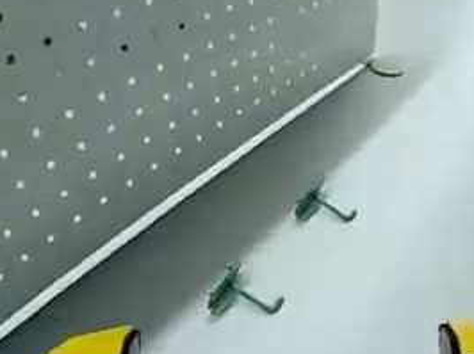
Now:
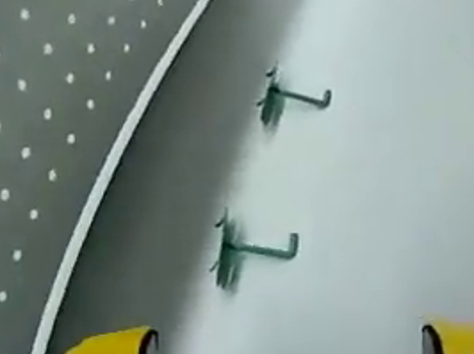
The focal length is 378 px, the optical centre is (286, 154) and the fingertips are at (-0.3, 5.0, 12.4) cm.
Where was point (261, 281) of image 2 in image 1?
[242, 322]
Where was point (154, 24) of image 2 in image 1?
[229, 127]
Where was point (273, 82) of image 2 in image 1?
[315, 190]
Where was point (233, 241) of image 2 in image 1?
[235, 284]
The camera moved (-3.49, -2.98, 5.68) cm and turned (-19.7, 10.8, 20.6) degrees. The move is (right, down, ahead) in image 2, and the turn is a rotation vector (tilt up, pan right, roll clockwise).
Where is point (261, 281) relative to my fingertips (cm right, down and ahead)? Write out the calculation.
In image 1: (242, 322)
Lens distortion: too large to triangulate
Depth ≈ 19.9 cm
Right of the camera ≈ -1.4 cm
Down from the camera ≈ 7.0 cm
Offset = (right, down, depth) - fingertips = (-1.4, 7.0, 19.9) - (-0.3, 5.0, 12.4) = (-1.1, 2.0, 7.5) cm
Between the fingers? no
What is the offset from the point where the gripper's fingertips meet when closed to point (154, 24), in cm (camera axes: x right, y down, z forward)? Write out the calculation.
In image 1: (229, 127)
Lens distortion: too large to triangulate
Depth ≈ 26.4 cm
Right of the camera ≈ -10.1 cm
Down from the camera ≈ -10.0 cm
Offset = (right, down, depth) - fingertips = (-10.1, -10.0, 26.4) - (-0.3, 5.0, 12.4) = (-9.8, -15.0, 14.0) cm
Between the fingers? no
